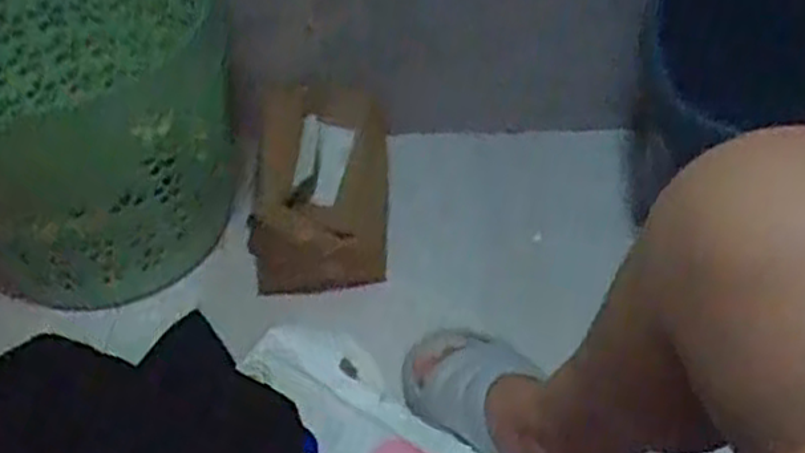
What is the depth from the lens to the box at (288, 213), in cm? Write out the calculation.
Edge pixels: (315, 84), (315, 293)
True size across the line of sight ≈ 23.7 cm
Size in pixels = 293 − 84 = 209 px
Focal length ≈ 930 px
Distance = focal length × true size / size in pixels = 930 × 23.7 / 209 = 105.5 cm
